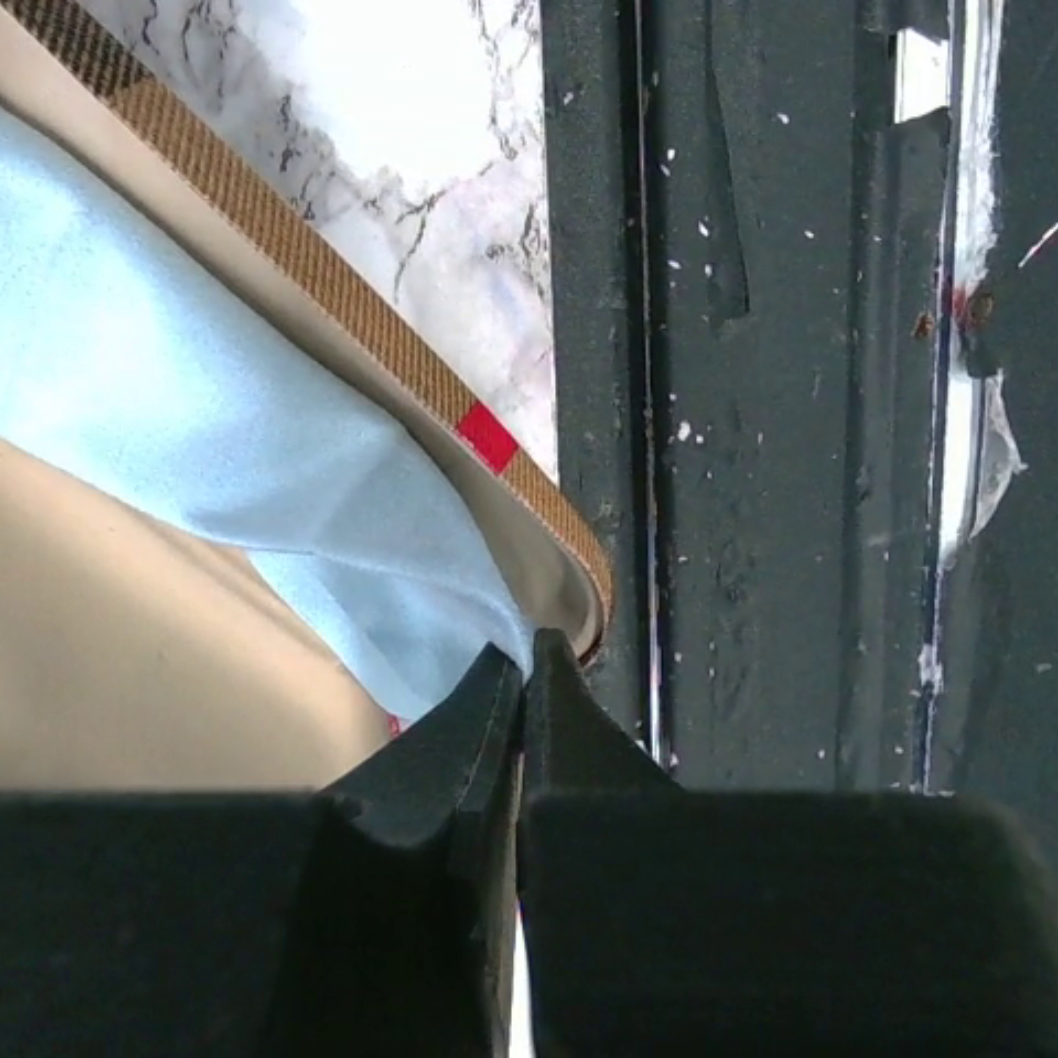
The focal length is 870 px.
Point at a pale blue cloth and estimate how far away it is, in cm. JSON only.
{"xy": [23, 296], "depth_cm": 12.8}
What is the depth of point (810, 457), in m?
0.183
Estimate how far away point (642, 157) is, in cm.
16.4
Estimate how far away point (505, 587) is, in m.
0.143
